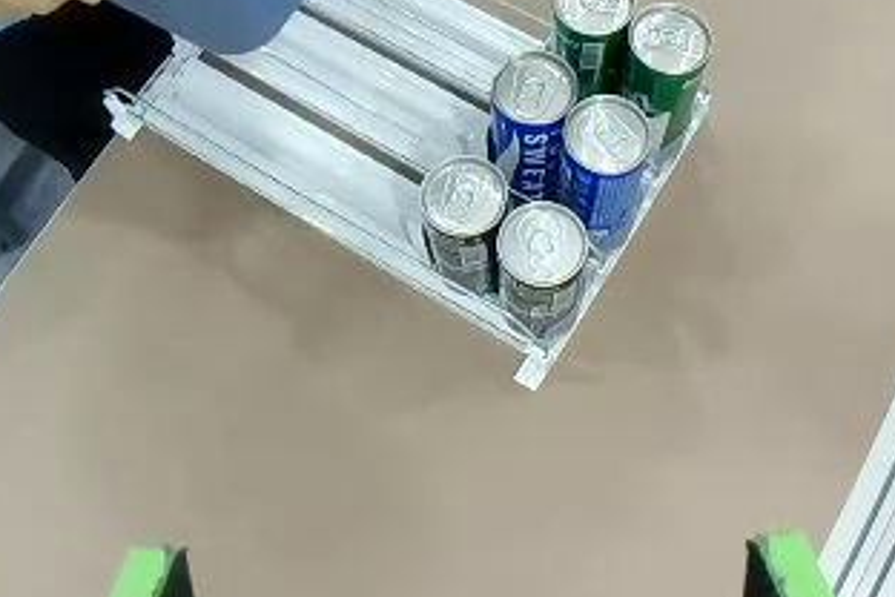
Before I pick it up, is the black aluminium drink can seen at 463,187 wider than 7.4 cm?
no
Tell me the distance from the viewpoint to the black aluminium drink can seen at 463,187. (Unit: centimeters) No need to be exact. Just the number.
60
